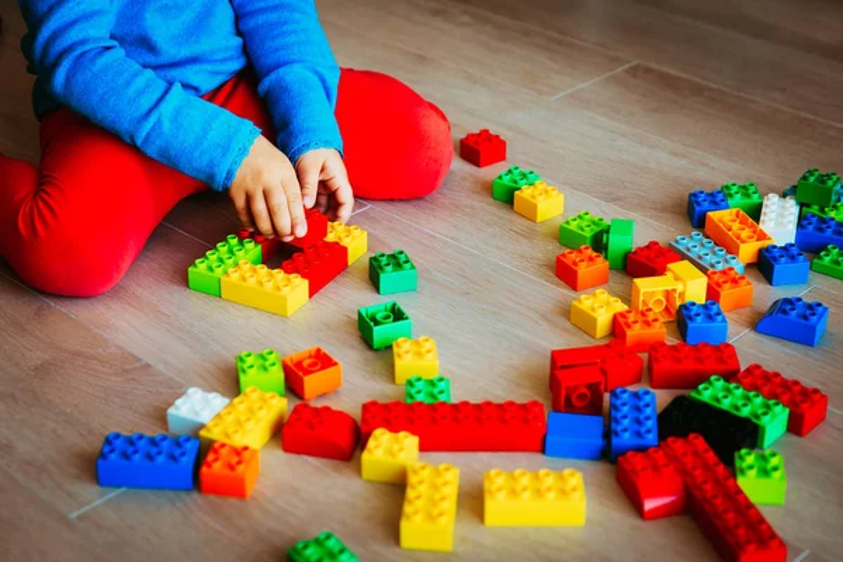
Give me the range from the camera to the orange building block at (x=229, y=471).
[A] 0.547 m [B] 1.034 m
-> B
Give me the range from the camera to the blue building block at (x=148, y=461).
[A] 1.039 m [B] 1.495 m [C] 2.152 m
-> A
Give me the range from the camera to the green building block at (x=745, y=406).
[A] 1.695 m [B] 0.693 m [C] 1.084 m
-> C
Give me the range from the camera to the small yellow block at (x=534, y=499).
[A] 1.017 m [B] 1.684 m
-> A
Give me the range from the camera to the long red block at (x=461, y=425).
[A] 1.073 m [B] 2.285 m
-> A
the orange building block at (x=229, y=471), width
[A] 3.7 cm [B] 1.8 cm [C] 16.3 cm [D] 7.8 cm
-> A
